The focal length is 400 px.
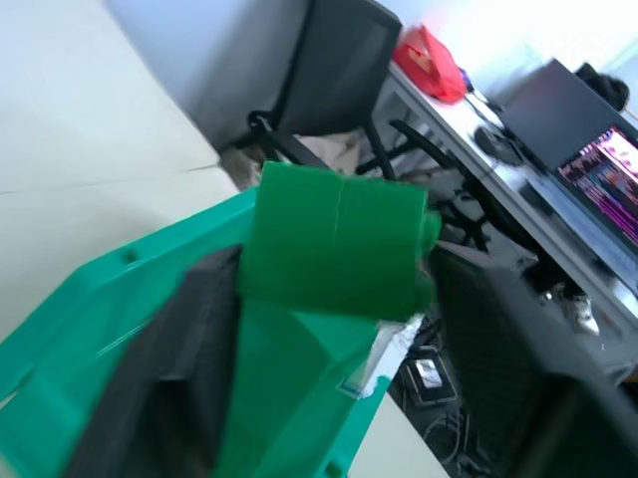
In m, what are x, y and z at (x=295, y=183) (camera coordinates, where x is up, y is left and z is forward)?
(0.013, 0.004, 0.093)

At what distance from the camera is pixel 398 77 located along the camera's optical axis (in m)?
1.21

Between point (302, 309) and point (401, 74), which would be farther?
point (401, 74)

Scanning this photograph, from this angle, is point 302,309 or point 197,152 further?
point 197,152

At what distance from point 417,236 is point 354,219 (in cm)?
1.5

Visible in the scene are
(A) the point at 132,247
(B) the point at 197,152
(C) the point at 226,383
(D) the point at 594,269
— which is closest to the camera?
(C) the point at 226,383

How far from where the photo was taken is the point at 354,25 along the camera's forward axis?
2.945ft

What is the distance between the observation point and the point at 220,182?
442mm

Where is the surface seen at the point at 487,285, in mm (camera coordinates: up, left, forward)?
(-9, -32, 73)

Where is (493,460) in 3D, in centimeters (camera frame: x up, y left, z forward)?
(-4.1, -3.3, 7.2)

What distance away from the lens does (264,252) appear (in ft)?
0.30

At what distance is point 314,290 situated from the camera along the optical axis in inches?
3.49

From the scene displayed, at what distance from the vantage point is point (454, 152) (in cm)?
114.9

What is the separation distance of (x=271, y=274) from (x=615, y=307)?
1152 millimetres

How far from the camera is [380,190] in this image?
92 millimetres

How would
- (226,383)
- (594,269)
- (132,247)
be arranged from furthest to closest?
(594,269) > (132,247) > (226,383)

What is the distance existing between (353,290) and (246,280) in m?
0.02

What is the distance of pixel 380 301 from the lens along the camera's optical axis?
0.09m

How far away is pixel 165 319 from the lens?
0.07 meters

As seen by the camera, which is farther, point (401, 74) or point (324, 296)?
point (401, 74)

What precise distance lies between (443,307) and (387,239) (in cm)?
2.2

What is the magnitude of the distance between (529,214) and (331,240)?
110.5cm
